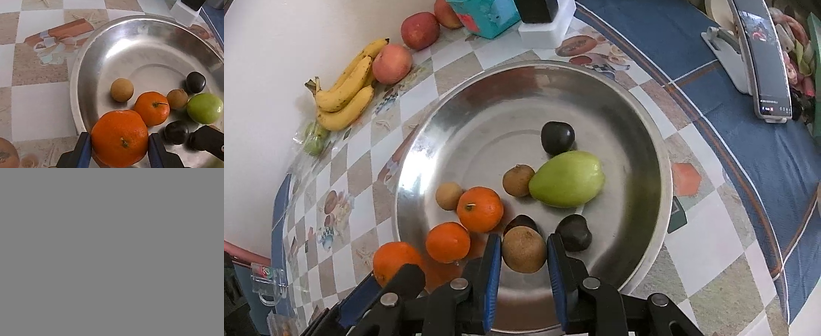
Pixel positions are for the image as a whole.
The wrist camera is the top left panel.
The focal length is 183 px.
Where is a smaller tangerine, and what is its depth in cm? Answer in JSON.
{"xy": [151, 108], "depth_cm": 18.0}
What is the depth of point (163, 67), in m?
0.247
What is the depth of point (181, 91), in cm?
20.6
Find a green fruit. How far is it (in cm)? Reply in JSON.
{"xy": [205, 108], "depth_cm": 19.5}
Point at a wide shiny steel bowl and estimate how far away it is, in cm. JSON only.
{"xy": [85, 58], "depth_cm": 18.4}
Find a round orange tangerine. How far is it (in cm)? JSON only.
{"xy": [120, 138], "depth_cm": 10.9}
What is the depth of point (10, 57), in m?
0.193
